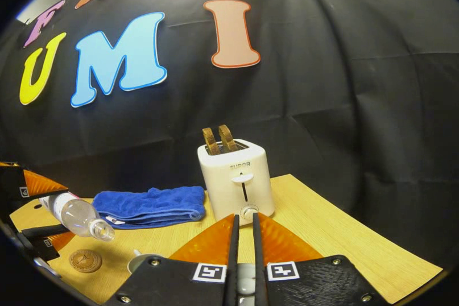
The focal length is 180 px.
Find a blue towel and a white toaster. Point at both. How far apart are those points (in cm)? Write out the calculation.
Blue towel: pixel (155, 208), depth ≈ 36.0 cm
White toaster: pixel (236, 176), depth ≈ 30.0 cm
Offset in the image plane ≈ 22.5 cm
Depth offset = 36.0 - 30.0 = 6.0 cm
Total distance = √(offset in the image plane² + depth offset²) = √(22.5² + 6.0²) = 23.3 cm
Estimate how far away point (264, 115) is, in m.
0.555
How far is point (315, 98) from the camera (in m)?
0.521
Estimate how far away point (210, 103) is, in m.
0.509
